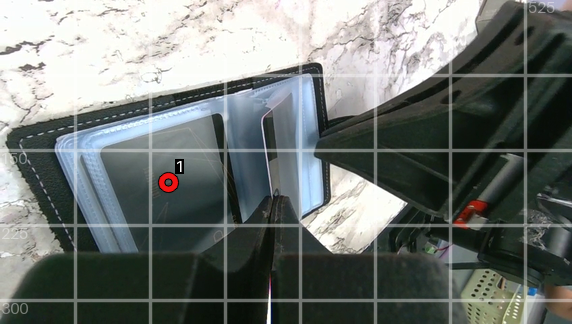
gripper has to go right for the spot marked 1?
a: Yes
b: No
b
